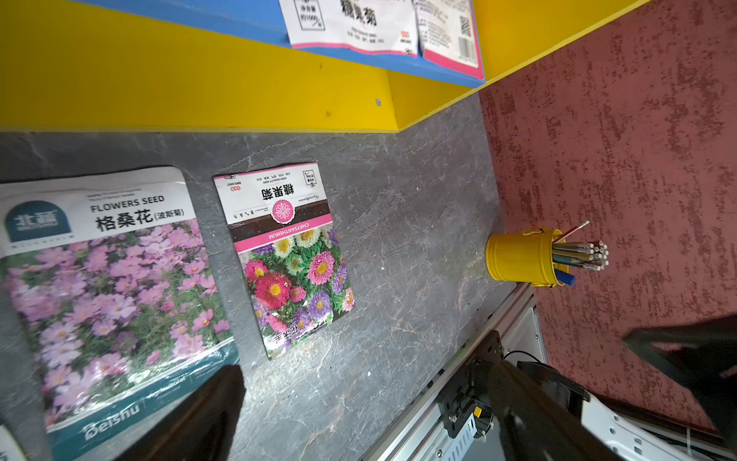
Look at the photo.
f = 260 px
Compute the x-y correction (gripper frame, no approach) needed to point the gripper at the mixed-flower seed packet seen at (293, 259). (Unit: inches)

left: 3.1, down: 2.6

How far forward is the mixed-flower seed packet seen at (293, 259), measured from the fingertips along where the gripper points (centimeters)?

17.2

